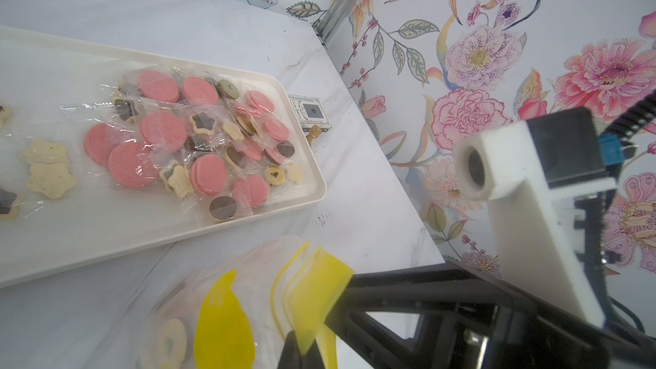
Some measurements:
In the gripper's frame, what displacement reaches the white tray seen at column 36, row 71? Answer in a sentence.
Using the gripper's own axes, the move from the fingertips to the white tray seen at column 36, row 71 is 26.0 cm left, 9.1 cm up and 20.8 cm forward.
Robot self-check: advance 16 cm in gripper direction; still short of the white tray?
yes
